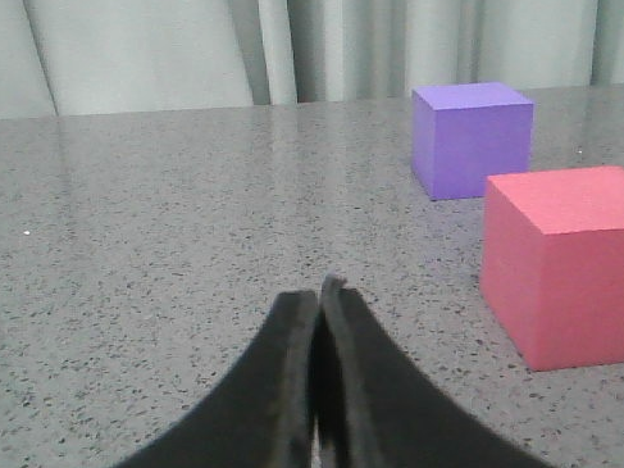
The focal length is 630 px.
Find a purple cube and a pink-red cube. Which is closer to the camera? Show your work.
Purple cube: pixel (470, 127), depth ≈ 38.0 cm
Pink-red cube: pixel (592, 253), depth ≈ 22.4 cm
Compare the depths: 22.4 < 38.0
Closer: pink-red cube
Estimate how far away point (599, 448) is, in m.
0.20
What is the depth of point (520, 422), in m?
0.22
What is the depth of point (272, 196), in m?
0.42
